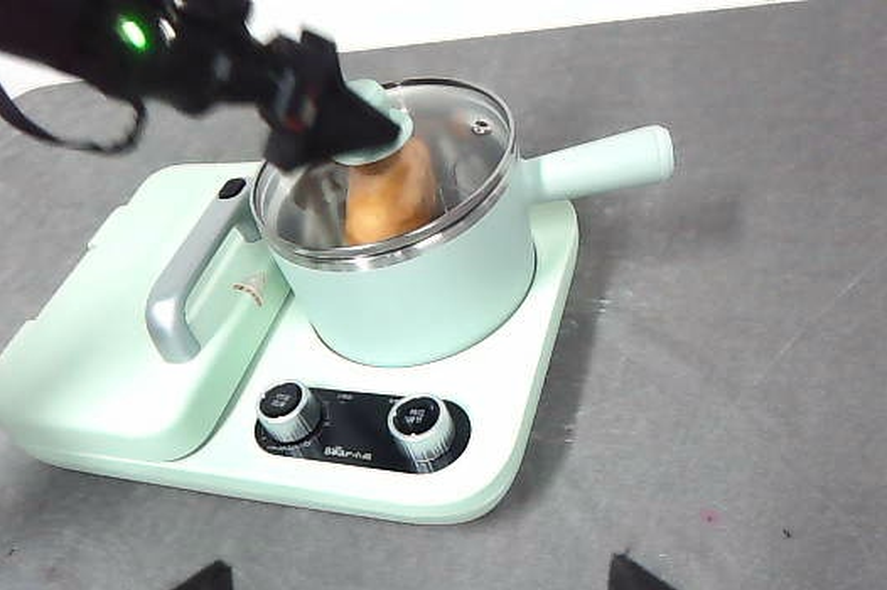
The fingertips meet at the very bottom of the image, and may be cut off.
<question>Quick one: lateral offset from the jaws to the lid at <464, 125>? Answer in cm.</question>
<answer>2.7 centimetres right to line up with the lid at <464, 125>.</answer>
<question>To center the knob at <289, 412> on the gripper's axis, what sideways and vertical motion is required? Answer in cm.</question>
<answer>The sideways and vertical offset from the gripper's axis to the knob at <289, 412> is 7.3 centimetres left and 8.9 centimetres down.</answer>
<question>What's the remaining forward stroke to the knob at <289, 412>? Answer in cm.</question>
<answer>Approx. 29.6 centimetres.</answer>
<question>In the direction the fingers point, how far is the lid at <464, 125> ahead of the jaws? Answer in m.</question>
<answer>0.360 metres from the fingertips.</answer>
